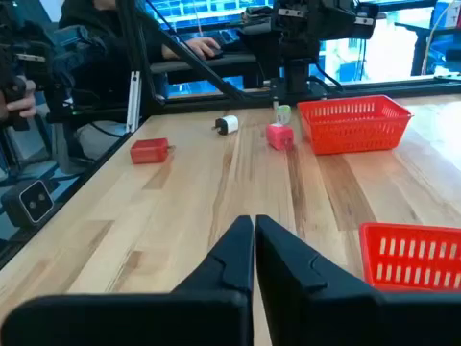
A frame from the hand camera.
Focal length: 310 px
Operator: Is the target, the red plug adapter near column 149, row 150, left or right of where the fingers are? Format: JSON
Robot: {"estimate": "left"}
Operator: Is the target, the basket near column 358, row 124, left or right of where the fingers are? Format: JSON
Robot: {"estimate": "right"}
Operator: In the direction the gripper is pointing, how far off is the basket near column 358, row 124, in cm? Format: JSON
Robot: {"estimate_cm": 35.3}
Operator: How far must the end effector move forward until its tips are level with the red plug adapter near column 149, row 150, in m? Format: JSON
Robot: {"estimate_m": 0.402}
